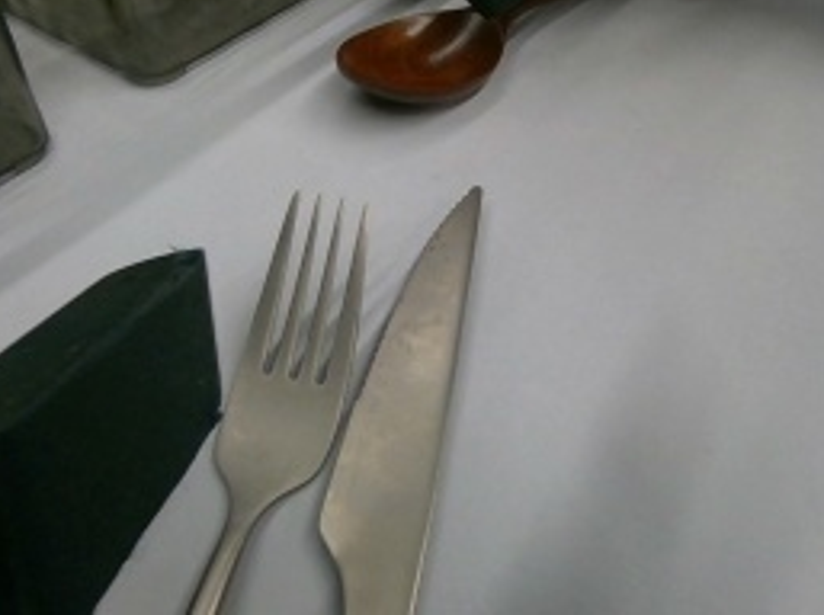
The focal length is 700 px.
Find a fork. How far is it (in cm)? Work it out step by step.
Location: (283, 411)
Edges: (233, 575), (342, 213)
Size in the image = √((342 − 233)² + (575 − 213)²) = 378 px
Actual size ≈ 7.5 cm
Depth = focal length × actual size / size in the image = 700 × 7.5 / 378 = 13.9 cm
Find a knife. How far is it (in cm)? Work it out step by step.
Location: (383, 485)
Edges: (360, 392), (448, 408)
Size in the image = √((448 − 360)² + (408 − 392)²) = 89 px
Actual size ≈ 1.9 cm
Depth = focal length × actual size / size in the image = 700 × 1.9 / 89 = 14.9 cm
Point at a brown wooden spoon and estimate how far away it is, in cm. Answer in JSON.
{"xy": [421, 62], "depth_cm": 22.1}
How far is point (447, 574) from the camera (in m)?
0.130
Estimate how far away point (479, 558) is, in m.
0.133
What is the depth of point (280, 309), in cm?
16.8
